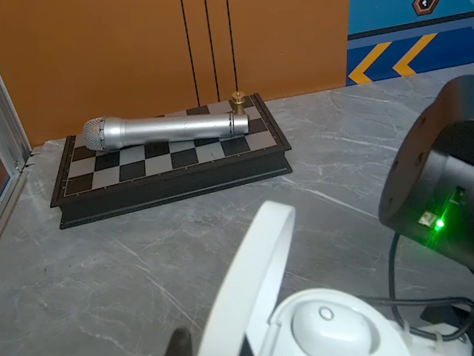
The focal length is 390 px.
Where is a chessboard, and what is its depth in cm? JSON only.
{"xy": [113, 183], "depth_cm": 50.3}
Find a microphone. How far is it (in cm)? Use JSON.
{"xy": [109, 132], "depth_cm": 53.5}
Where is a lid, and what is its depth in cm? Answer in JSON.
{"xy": [243, 306], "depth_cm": 8.2}
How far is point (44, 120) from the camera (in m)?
0.702
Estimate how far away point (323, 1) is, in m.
0.645
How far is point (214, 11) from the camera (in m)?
0.636
